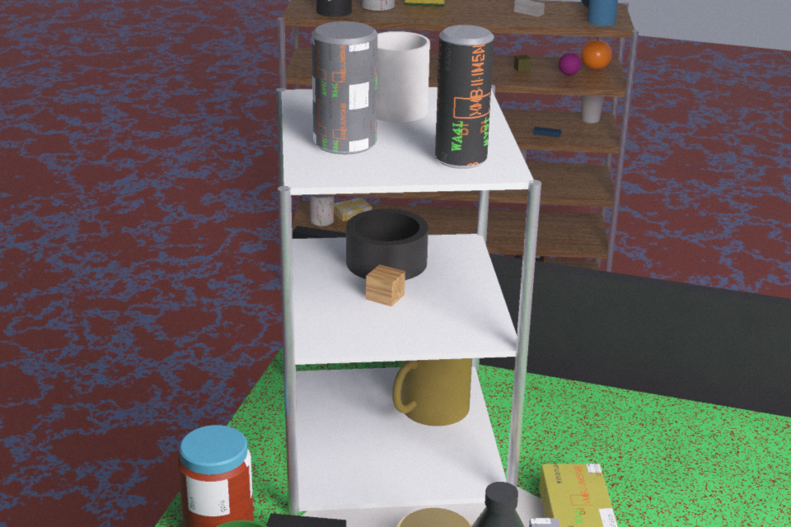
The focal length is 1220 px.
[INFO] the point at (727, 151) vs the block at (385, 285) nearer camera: The block at (385, 285).
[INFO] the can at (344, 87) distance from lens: 1.2 meters.
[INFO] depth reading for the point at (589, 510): 1.3 meters.
